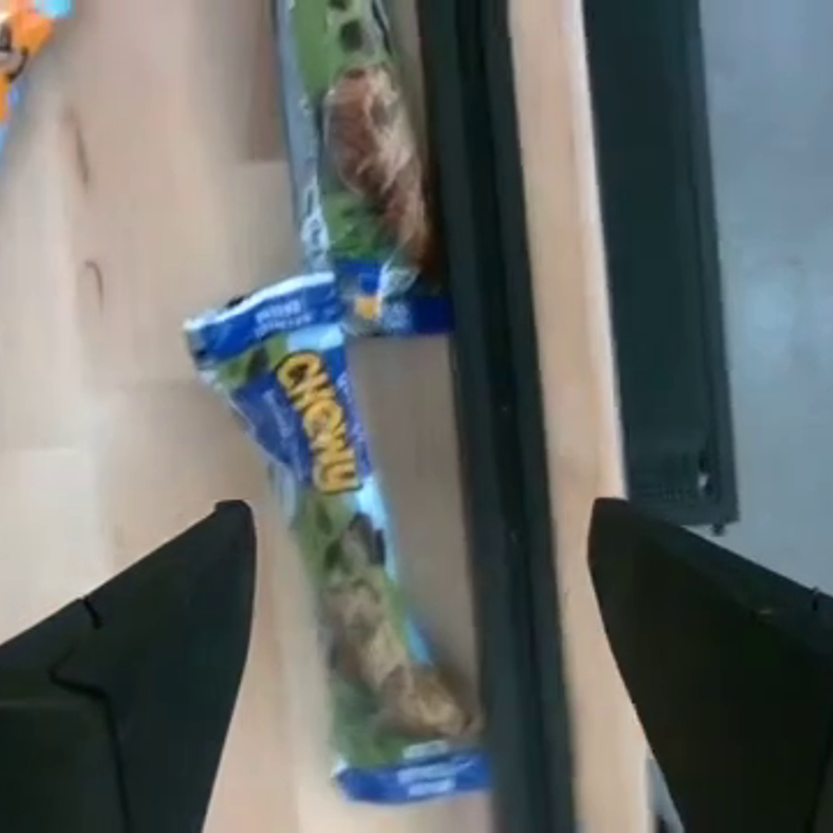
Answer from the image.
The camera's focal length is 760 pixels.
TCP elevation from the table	3.5 inches.
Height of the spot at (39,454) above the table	0.0 inches.
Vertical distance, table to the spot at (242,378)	0.8 inches.
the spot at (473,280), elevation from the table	0.7 inches.
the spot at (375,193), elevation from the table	0.9 inches.
